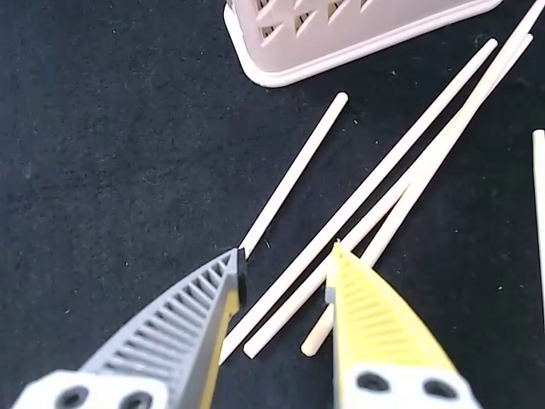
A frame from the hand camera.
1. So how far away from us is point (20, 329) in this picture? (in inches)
6.7 inches
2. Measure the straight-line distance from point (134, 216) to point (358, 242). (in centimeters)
10.3 centimeters
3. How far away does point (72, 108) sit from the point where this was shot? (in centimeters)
21.2 centimeters
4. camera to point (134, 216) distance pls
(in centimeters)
18.2 centimeters
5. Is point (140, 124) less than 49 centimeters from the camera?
yes
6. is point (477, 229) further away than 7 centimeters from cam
yes
